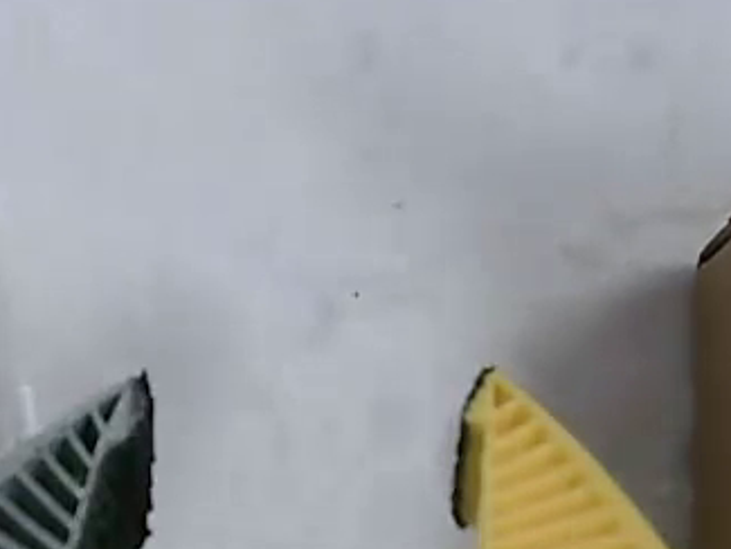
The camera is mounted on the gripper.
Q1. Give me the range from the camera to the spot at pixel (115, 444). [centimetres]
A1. The depth of the spot at pixel (115, 444) is 11.0cm.

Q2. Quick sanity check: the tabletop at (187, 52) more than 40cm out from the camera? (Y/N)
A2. N

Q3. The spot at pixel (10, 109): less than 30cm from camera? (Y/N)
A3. Y

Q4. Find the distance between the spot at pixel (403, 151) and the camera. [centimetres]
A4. Judging by eye, the spot at pixel (403, 151) is 21.6cm from the camera.

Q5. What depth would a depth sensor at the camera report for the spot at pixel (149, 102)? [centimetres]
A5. The spot at pixel (149, 102) has a depth from the camera of 21.4cm.

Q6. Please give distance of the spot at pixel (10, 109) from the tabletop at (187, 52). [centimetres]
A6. From the spot at pixel (10, 109) to the tabletop at (187, 52) it is 4.1cm.

